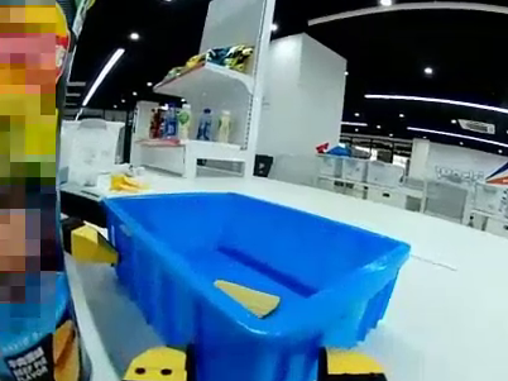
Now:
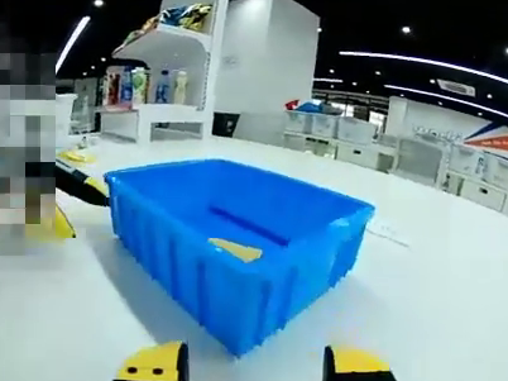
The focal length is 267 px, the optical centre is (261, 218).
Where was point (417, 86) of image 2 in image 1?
[439, 127]
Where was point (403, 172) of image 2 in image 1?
[431, 213]
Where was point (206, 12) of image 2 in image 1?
[249, 53]
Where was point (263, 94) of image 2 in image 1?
[294, 136]
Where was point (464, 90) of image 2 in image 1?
[484, 128]
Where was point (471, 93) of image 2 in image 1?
[491, 130]
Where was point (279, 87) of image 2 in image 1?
[309, 130]
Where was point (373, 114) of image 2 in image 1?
[396, 157]
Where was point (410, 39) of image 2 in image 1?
[430, 80]
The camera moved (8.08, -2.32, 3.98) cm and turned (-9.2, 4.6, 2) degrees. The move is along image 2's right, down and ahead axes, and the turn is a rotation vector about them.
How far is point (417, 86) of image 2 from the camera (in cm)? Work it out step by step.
Same point in image 1: (439, 127)
Lens distortion: too large to triangulate
Depth by eye ~ 498.0 cm
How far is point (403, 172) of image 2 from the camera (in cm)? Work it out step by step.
Same point in image 1: (431, 213)
Lens distortion: too large to triangulate
Depth by eye ~ 199.5 cm
